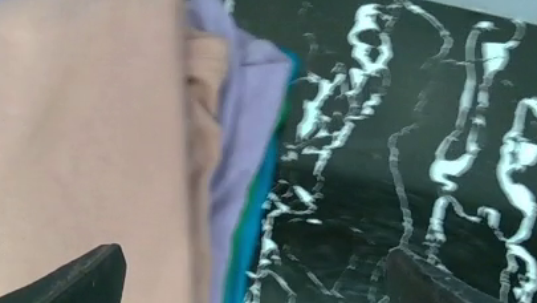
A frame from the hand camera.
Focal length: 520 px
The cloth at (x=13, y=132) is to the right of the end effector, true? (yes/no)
No.
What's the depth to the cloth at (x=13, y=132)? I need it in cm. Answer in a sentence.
Relative to the camera, the cloth at (x=13, y=132) sits at a depth of 24.1 cm.
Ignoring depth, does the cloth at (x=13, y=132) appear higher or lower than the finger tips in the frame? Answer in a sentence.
In the frame, the cloth at (x=13, y=132) appears higher than the finger tips.
